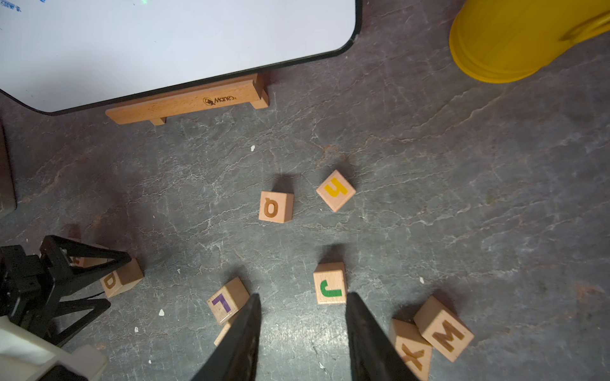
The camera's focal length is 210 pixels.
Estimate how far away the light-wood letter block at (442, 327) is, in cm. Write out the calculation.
Physical span ≈ 3.2 cm
Edge pixels: (430, 343), (454, 314)
Span in the image = √((454 − 430)² + (343 − 314)²) = 38 px
Depth = focal length × physical span ÷ span in the image = 210 × 3.2 ÷ 38 = 17.7 cm
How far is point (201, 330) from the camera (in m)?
0.274
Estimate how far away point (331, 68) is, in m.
0.252
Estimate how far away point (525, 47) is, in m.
0.166
